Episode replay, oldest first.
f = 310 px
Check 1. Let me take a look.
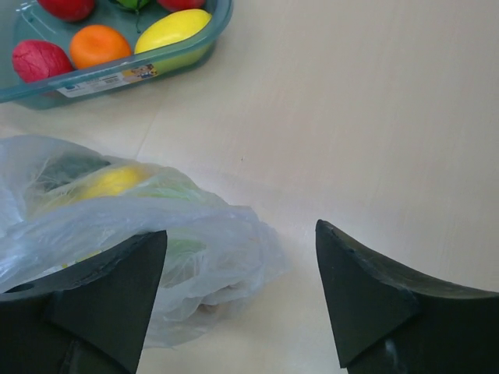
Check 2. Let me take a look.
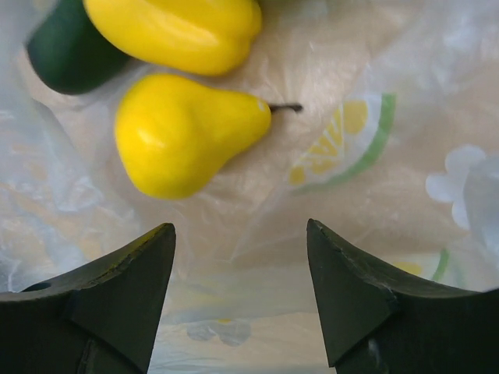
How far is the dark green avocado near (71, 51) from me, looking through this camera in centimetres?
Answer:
19.5cm.
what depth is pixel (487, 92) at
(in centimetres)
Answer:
Looks like 15.9cm.
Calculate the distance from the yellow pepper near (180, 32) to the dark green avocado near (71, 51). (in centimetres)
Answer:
8.3cm
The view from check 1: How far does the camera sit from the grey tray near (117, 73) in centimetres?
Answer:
The depth is 38.1cm.
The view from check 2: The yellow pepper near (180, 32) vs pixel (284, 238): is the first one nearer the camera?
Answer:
yep
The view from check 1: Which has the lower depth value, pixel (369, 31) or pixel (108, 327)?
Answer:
Should be pixel (108, 327).
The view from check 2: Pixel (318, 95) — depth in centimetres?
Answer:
Estimated at 19.0cm.
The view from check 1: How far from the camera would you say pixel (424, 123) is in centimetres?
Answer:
I'd say 40.7cm.
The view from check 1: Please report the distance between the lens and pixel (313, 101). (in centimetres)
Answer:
42.2cm from the camera.
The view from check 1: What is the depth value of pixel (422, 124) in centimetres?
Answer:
40.7cm from the camera.
